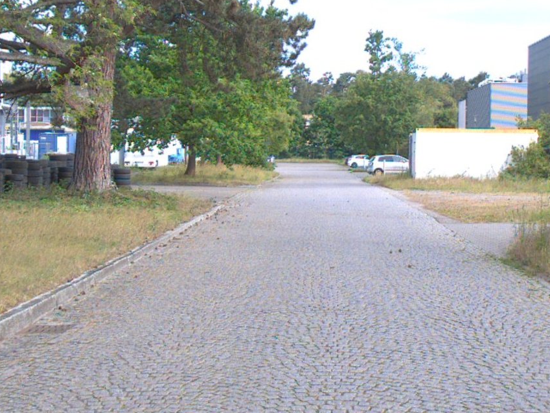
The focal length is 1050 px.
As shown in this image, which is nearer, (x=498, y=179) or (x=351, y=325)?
(x=351, y=325)

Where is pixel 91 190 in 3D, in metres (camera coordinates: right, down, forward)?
(-4.82, -0.40, 27.68)

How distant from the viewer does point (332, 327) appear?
9.90 meters

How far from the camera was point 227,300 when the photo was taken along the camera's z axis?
11668 millimetres

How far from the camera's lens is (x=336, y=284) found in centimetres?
1303

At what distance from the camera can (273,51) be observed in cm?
3311

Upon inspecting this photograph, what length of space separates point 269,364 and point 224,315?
267 cm

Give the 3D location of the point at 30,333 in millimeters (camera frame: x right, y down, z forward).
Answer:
(-2315, 1143, 10060)

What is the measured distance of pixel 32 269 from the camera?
12.9m

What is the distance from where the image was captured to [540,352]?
8.90 meters

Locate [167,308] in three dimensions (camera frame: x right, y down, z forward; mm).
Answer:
(-1147, 1034, 11291)

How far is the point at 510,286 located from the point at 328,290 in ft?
8.63

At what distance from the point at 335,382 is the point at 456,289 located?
5821 mm

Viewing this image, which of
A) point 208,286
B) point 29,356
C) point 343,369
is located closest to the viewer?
point 343,369

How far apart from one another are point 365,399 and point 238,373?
122 centimetres

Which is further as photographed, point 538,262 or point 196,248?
point 196,248

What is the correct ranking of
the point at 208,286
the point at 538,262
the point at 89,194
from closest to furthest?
the point at 208,286, the point at 538,262, the point at 89,194

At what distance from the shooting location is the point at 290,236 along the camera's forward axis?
20.5 metres

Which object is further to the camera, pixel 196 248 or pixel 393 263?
pixel 196 248

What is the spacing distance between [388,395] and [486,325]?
3.43m

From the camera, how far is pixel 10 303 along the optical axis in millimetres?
10566

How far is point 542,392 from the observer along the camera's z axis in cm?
721

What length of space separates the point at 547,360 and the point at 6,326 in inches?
189
